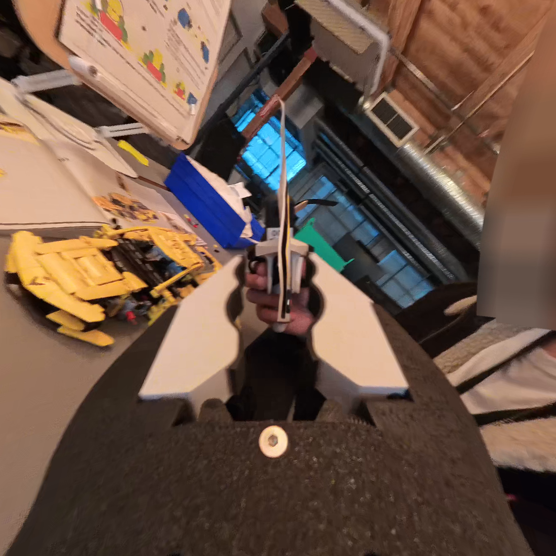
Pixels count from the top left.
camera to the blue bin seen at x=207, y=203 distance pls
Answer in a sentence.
It's roughly 26 inches from the lens.

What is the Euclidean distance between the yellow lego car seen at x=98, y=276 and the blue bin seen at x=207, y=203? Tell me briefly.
Just about 20 inches.

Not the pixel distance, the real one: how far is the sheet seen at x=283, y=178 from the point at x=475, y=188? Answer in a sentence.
My estimate is 187 inches.

